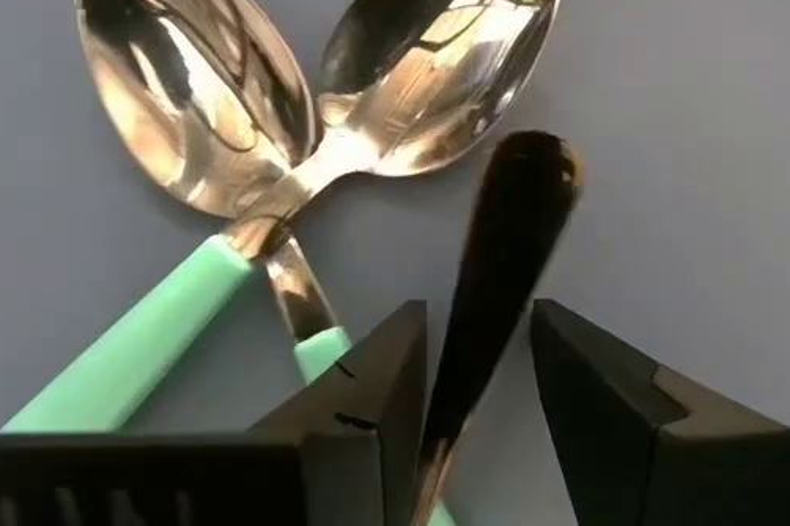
If the image were flipped top to bottom before planning, on which side, right or left, would the pale teal handle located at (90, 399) appear? left
Seen from the camera, would moving rightward make the gripper's sideways miss of the pale teal handle worse? yes
